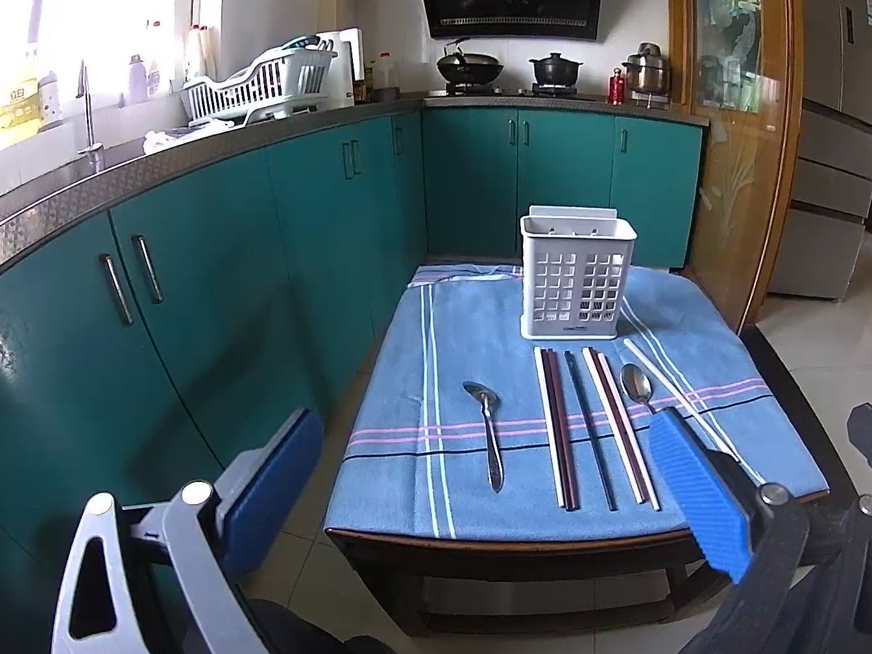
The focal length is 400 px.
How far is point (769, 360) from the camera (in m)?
1.21
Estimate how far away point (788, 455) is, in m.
0.33
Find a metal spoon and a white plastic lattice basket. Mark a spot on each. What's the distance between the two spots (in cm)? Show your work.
Metal spoon: at (489, 401), depth ≈ 43.4 cm
White plastic lattice basket: at (575, 248), depth ≈ 47.3 cm
Offset in the image plane ≈ 20.4 cm
Depth offset = 47.3 - 43.4 = 3.9 cm
Distance = √(offset in the image plane² + depth offset²) = √(20.4² + 3.9²) = 20.8 cm
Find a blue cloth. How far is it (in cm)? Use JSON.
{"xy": [413, 477], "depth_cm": 34.5}
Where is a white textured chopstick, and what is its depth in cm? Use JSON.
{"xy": [550, 430], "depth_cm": 39.6}
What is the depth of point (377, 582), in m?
0.37
